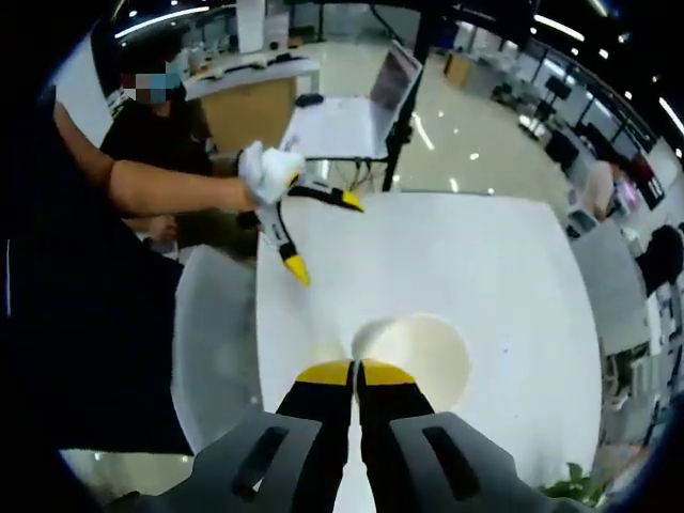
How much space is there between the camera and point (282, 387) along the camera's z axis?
39.3 cm

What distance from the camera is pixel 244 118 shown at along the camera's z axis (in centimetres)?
145.6

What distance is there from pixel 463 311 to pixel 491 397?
9.38 inches

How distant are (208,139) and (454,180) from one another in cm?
241.4

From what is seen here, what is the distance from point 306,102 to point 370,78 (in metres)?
3.572

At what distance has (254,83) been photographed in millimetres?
1184

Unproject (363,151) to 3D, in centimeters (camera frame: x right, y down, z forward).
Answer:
(2.5, -25.9, 49.5)

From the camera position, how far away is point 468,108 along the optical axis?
297.1cm

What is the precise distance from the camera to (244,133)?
5.222ft

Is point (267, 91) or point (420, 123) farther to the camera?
point (420, 123)

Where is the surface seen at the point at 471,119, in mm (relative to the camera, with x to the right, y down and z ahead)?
(1902, -2271, 2769)

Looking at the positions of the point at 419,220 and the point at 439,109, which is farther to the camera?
the point at 439,109

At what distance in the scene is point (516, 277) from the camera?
1.824ft

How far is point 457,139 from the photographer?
2.408 meters

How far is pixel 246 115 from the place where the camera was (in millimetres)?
1439

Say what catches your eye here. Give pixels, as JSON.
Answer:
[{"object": "cup", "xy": [412, 358]}]

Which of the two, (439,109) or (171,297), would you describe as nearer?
(171,297)

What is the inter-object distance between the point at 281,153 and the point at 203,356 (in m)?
0.378
